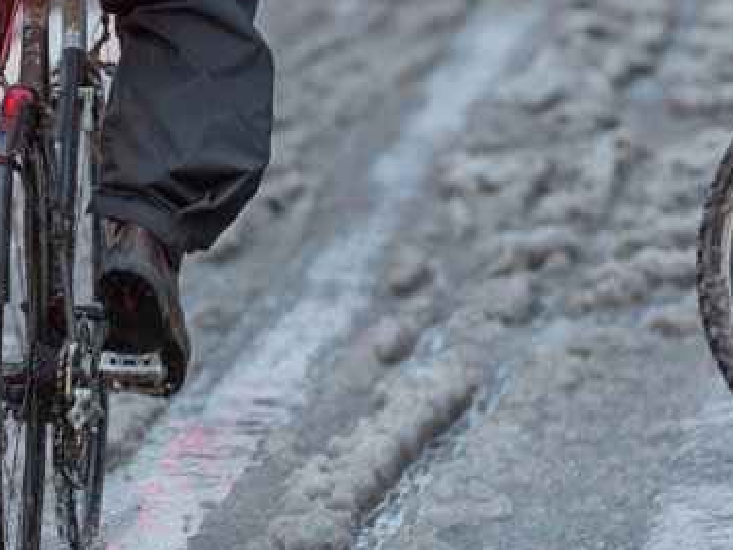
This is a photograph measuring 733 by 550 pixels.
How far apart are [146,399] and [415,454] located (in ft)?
2.86

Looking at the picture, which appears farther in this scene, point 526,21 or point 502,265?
point 526,21

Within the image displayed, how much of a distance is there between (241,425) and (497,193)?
11.1 ft

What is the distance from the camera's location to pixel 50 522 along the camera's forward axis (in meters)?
8.41

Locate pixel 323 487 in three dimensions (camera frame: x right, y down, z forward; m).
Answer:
(-0.07, 0.33, 8.78)

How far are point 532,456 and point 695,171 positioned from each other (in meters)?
3.99

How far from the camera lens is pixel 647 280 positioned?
11.4 metres

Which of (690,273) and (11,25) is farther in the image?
(690,273)

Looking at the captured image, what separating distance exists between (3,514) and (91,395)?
452mm

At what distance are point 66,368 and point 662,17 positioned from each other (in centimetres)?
995

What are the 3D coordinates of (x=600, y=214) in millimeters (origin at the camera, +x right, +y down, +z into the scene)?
(528, -137, 12656)

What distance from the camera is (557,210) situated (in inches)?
495

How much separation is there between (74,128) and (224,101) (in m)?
0.23

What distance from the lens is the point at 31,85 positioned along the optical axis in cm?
734

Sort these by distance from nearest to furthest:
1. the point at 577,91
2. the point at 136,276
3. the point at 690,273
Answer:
the point at 136,276, the point at 690,273, the point at 577,91

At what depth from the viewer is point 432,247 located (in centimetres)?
1226

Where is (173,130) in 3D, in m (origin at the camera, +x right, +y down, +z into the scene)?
(-0.26, -0.19, 7.52)

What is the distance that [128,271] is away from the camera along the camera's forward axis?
7397mm

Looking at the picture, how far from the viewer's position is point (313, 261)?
1207cm

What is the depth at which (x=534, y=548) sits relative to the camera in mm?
8310

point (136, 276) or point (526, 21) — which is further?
point (526, 21)

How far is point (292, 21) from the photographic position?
700 inches

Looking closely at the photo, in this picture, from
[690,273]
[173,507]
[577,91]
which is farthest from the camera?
[577,91]
